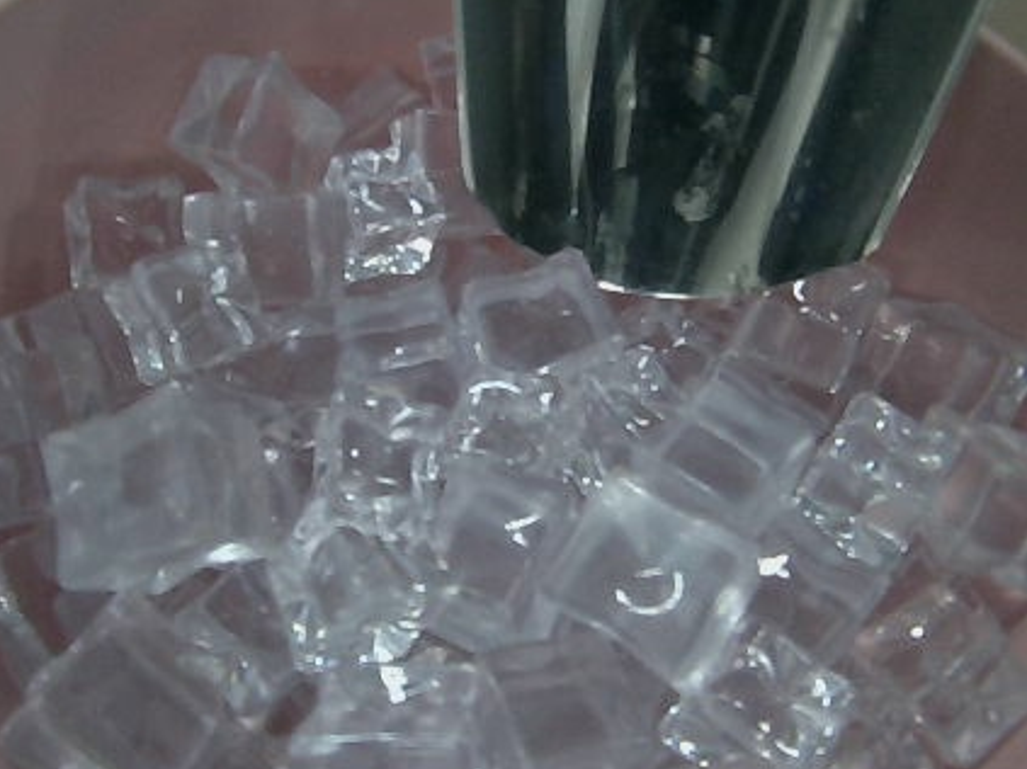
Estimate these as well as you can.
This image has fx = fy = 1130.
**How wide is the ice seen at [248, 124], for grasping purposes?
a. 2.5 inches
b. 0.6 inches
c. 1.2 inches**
c

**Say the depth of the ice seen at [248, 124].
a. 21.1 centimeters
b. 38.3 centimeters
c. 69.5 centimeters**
a

